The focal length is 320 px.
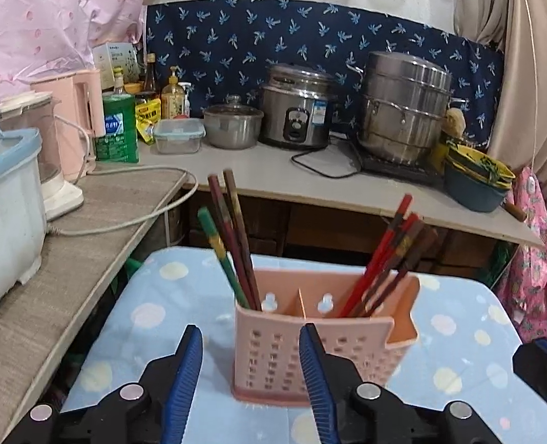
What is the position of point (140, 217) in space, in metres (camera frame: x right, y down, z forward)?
(-0.223, -0.011, 0.498)

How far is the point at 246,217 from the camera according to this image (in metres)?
0.87

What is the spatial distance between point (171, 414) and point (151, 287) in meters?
0.41

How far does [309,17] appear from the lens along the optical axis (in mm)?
978

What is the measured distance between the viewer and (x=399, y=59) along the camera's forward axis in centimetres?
74.0

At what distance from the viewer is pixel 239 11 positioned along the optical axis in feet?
3.22

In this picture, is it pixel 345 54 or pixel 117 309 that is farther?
pixel 345 54

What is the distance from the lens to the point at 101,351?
0.33m

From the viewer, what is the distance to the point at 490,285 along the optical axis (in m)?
0.91

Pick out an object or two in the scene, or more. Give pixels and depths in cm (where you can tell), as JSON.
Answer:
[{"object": "rice cooker", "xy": [297, 107], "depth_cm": 89.9}, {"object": "pink perforated utensil holder", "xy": [330, 345]}, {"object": "wooden counter", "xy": [8, 342], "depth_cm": 24.0}, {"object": "blender", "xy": [49, 158], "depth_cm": 48.1}, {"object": "blue dotted tablecloth", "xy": [479, 378], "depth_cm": 34.0}]

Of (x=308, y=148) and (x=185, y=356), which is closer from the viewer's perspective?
(x=185, y=356)

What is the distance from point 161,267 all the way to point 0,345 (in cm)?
29.2

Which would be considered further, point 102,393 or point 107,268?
point 107,268

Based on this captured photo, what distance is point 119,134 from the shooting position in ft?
2.24

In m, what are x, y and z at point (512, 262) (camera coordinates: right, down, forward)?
(0.825, 0.115, 0.844)

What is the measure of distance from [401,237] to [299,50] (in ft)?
3.31

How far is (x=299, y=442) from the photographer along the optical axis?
0.27 metres

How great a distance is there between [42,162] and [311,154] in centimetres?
75.8
